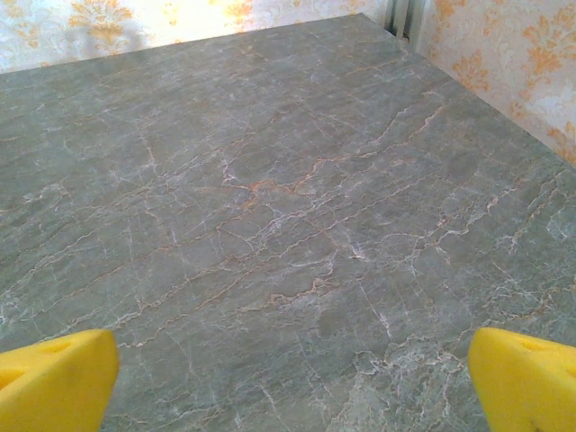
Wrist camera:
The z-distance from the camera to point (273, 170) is 24.4 cm.
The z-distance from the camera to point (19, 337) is 16.8 cm.
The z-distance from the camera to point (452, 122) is 27.5 cm.
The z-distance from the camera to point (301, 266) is 19.0 cm.
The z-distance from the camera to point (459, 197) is 22.0 cm.
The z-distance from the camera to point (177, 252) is 20.0 cm.
